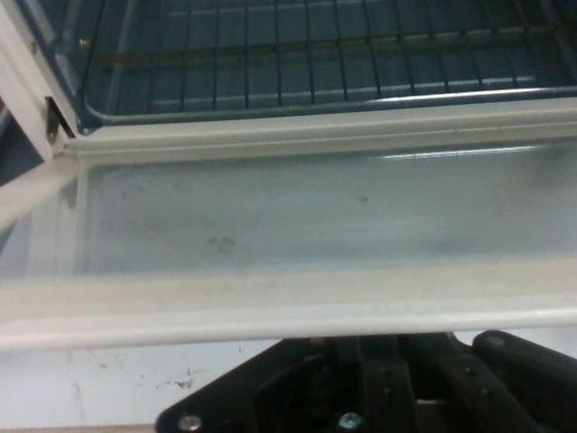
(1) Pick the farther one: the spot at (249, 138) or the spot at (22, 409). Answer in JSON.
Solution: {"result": "spot at (249, 138)"}
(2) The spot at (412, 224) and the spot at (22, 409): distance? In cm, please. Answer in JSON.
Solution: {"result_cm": 25.8}
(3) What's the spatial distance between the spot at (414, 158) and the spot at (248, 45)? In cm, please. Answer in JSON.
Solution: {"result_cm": 17.4}
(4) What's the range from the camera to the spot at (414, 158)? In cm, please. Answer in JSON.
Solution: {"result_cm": 38.6}
